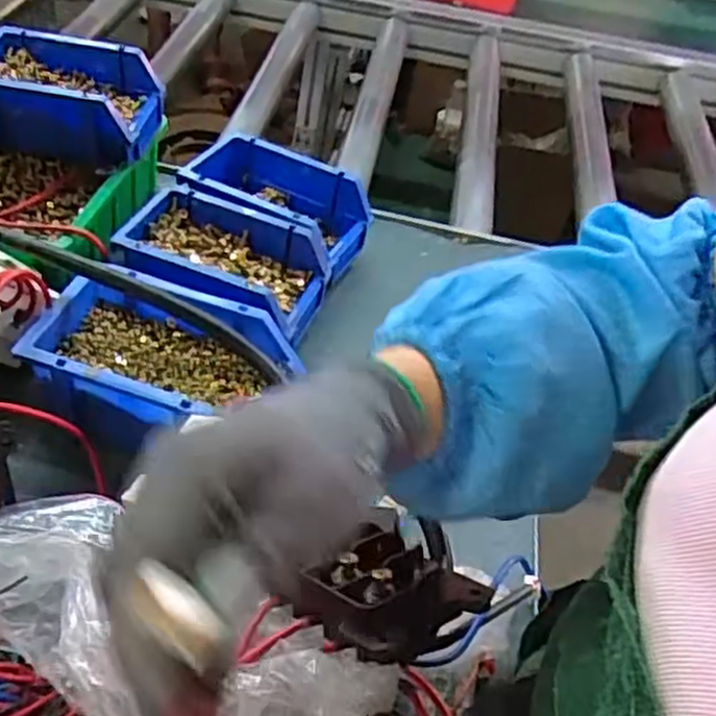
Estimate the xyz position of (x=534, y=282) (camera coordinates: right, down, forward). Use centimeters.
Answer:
(7.2, -3.1, 33.7)

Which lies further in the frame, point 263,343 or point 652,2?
point 652,2

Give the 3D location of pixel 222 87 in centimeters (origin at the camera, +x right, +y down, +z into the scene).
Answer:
(-40.9, -80.6, 228.2)

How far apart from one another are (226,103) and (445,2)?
3.323 ft

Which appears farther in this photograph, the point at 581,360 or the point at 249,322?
the point at 249,322

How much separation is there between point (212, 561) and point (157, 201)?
465mm

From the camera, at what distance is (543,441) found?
32.5cm

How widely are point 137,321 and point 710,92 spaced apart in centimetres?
112.6

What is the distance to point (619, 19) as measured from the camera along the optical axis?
1365 millimetres

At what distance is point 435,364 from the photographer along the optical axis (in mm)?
317

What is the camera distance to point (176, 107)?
1.979 m

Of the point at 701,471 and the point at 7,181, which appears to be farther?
the point at 7,181

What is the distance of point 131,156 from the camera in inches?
26.30

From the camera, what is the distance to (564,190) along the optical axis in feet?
6.521

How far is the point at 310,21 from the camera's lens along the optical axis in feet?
4.057

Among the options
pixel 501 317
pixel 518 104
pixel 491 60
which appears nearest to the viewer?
pixel 501 317

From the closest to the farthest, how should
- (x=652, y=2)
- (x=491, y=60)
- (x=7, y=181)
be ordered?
(x=7, y=181) < (x=491, y=60) < (x=652, y=2)

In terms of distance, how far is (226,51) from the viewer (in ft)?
7.336

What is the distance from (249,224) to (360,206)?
12.6 centimetres

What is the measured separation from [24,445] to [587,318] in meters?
0.386

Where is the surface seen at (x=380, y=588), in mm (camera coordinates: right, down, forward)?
(9, 109, 370)

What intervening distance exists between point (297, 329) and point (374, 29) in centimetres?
86.4

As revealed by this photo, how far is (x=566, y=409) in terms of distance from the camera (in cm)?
32.9
